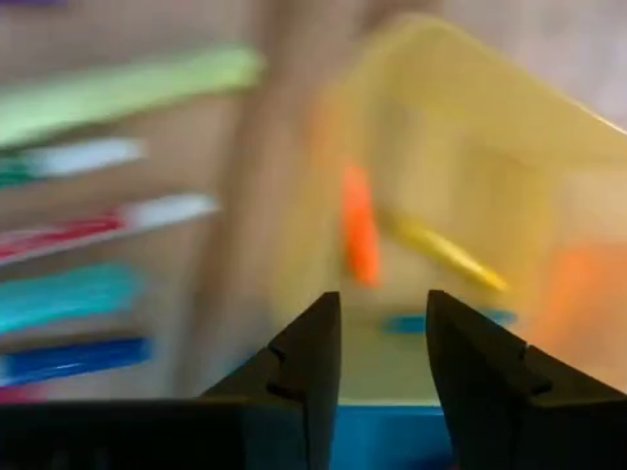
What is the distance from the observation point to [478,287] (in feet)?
0.78

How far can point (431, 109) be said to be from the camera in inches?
8.27

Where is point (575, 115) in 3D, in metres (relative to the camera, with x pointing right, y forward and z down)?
(0.117, 0.180, -0.053)

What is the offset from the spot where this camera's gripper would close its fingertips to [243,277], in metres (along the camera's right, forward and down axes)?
(-0.048, 0.077, -0.001)

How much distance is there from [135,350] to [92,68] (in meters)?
0.10

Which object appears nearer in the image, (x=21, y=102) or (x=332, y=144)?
(x=21, y=102)

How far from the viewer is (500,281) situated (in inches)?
9.59

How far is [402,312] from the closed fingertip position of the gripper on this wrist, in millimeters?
118

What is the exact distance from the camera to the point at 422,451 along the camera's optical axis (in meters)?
0.24

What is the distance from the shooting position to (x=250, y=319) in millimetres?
188

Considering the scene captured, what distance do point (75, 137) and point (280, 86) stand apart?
0.08 metres

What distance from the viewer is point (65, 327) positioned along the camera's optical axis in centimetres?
16.1

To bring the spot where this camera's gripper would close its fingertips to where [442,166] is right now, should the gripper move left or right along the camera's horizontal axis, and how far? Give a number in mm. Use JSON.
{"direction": "right", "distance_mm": 49}

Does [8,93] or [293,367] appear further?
[8,93]

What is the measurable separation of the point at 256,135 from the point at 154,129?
0.04m

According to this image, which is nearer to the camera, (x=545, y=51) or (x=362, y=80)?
(x=362, y=80)

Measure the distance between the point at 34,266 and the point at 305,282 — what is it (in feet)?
0.34

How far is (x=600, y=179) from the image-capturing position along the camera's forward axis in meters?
0.24

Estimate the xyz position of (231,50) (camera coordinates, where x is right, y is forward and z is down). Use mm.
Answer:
(-31, 164, -71)

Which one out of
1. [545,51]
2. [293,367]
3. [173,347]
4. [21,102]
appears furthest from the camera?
[545,51]

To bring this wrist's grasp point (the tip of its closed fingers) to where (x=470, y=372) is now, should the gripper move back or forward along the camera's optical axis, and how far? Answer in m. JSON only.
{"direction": "back", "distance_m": 0.035}

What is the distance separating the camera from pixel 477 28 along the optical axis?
21.4 cm

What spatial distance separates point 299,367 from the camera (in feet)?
0.22

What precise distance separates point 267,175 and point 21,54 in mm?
92

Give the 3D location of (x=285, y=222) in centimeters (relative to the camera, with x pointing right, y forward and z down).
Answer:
(-1.2, 18.9, -0.5)

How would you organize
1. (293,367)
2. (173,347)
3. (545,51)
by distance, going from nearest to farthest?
(293,367) → (173,347) → (545,51)
